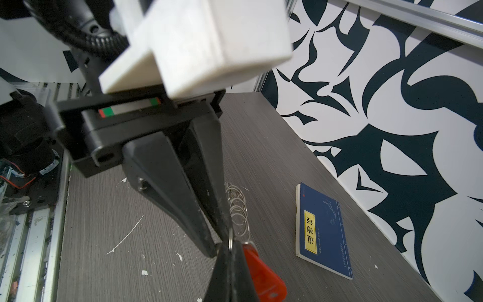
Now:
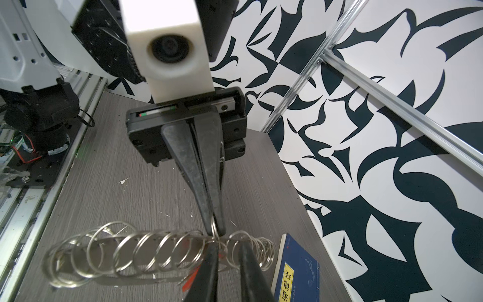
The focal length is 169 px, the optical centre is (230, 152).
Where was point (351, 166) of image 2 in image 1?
[354, 96]
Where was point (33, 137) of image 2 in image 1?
[18, 162]
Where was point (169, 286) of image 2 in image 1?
[197, 261]
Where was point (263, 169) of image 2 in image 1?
[264, 129]
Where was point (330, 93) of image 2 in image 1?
[317, 24]
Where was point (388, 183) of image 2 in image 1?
[396, 101]
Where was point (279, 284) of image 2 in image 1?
[303, 231]
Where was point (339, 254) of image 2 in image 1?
[357, 188]
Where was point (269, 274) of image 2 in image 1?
[290, 224]
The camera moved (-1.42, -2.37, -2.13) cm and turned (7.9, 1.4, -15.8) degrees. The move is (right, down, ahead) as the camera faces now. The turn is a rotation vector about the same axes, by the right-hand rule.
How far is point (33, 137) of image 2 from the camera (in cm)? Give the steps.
Match in image 1: (18, 162)
Lens distortion: small
Corrected for the turn = (18, 162) rotated by (-7.9, -1.4, 15.8) degrees = (11, 125)
Parallax in x = 11 - 33 = -22 px
Pixels from centre = 11 - 230 = -219 px
Depth = (focal length × move right - pixels from centre × move ahead) / parallax = (169 × (-1.42) - (-219) × (-2.13)) / (-22) = (-239.98 - 466.47) / (-22) = -706.45 / (-22) = 32.1 cm
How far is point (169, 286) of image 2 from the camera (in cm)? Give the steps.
Match in image 1: (197, 261)
Lens distortion: small, but non-square pixels can throw off triangulation
Depth ≈ 31.4 cm
